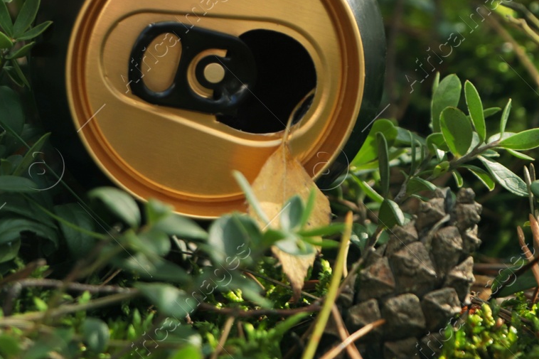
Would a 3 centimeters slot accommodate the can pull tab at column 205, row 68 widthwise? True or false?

True

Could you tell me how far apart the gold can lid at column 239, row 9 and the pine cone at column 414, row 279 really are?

6 centimeters

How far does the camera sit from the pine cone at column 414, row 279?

21 centimeters

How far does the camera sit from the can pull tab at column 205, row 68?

22 centimeters

